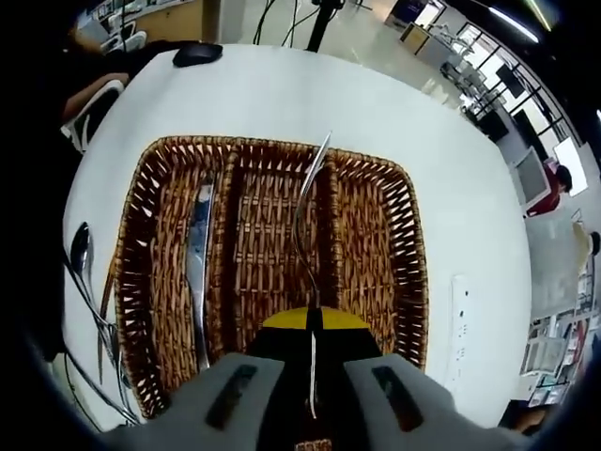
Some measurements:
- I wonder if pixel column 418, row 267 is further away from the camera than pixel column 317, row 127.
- no
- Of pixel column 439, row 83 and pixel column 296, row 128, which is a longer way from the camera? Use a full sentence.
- Between pixel column 439, row 83 and pixel column 296, row 128, the more distant from the lens is pixel column 439, row 83.
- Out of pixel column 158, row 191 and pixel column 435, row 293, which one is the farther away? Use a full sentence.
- Measured from the camera, the farther of pixel column 158, row 191 and pixel column 435, row 293 is pixel column 435, row 293.
